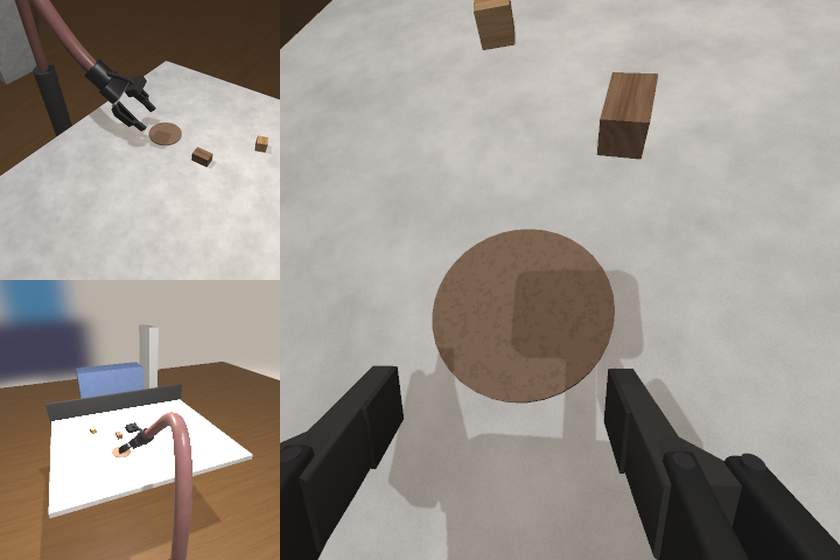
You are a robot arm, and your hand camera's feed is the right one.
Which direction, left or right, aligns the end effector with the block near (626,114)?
right
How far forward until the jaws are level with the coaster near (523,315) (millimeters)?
about 62 mm
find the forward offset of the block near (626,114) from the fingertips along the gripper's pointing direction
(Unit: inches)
about 4.7 in
